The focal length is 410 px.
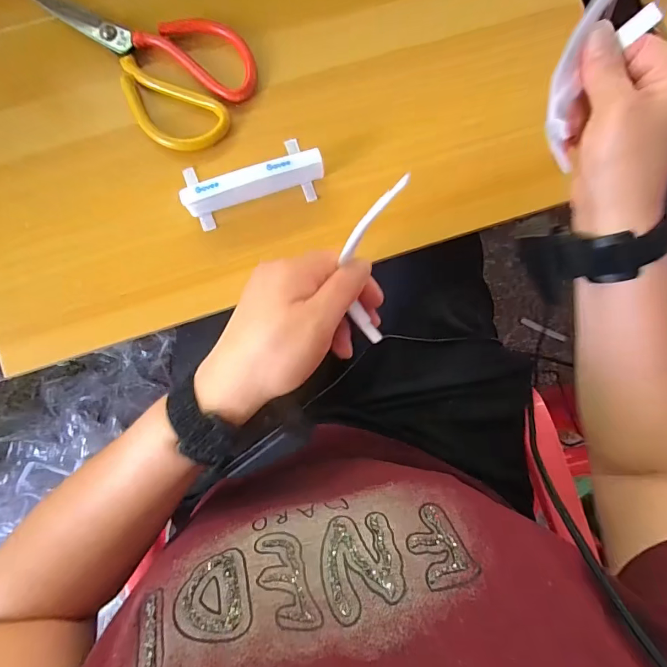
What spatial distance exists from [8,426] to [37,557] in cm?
73.8

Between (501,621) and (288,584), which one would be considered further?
(288,584)

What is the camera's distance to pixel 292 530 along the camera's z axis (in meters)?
0.245

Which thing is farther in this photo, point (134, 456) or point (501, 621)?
point (134, 456)

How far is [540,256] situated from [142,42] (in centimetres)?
38.7

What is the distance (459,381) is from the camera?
0.386 meters

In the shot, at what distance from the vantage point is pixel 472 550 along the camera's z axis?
0.732ft

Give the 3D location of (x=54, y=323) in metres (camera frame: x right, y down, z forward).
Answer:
(-0.243, -0.009, 0.355)

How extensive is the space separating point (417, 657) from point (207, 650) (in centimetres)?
9.7

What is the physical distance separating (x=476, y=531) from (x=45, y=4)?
21.23 inches

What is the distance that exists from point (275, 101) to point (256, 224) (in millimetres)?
111

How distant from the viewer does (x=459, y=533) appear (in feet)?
0.761

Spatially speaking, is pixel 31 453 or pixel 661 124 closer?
pixel 661 124

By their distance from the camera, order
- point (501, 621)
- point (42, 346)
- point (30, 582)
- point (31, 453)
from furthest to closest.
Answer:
point (31, 453) > point (42, 346) > point (30, 582) > point (501, 621)

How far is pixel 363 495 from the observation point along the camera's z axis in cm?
26.6

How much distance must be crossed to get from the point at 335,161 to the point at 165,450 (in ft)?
0.906

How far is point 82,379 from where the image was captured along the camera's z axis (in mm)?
821

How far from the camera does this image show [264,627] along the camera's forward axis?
0.199 m

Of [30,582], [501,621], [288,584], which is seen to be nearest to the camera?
[501,621]

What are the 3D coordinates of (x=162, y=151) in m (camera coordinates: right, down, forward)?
(-0.152, -0.163, 0.360)

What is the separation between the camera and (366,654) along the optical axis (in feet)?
0.629

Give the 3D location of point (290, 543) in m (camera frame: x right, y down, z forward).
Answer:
(-0.025, 0.122, 0.238)

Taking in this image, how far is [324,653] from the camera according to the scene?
0.193 meters
